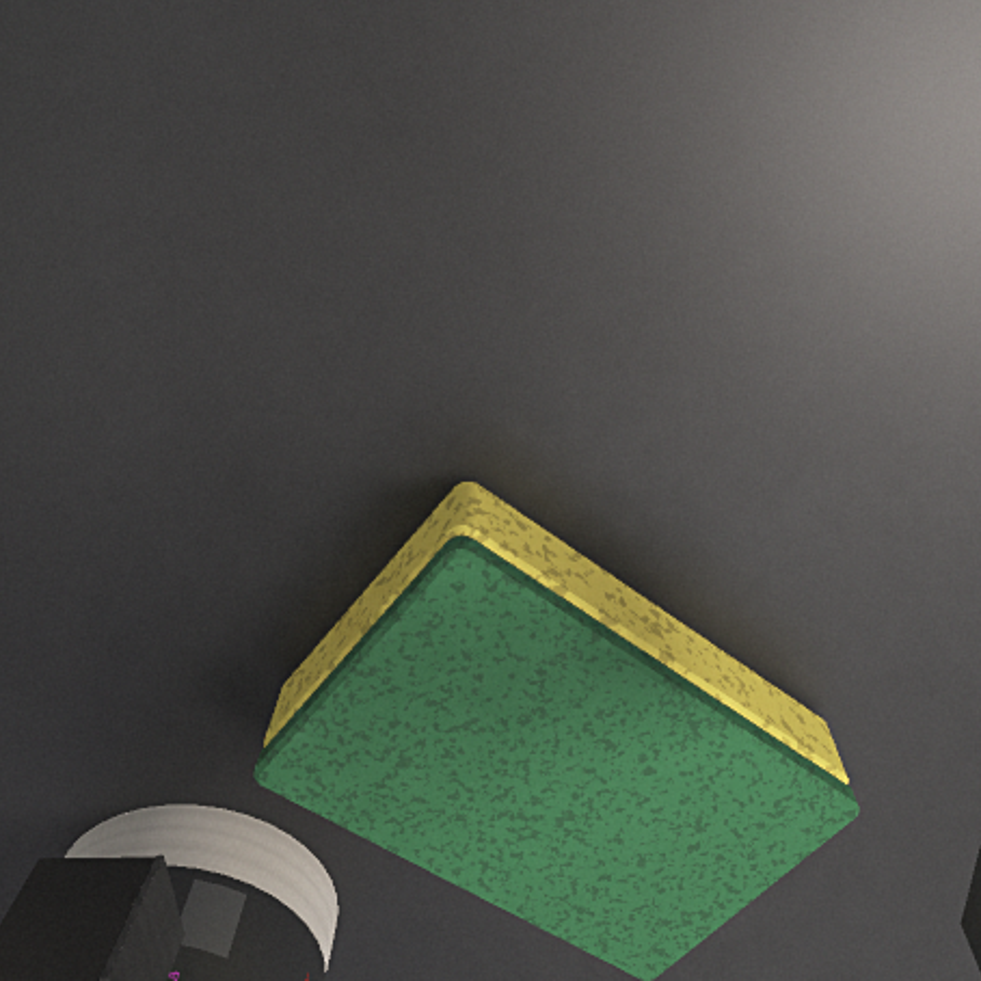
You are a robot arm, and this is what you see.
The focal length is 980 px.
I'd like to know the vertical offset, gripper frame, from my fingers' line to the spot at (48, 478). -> Roughly 21 mm up.
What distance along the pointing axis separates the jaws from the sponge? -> 45 mm.
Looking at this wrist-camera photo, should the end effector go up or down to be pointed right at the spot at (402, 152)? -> Up.
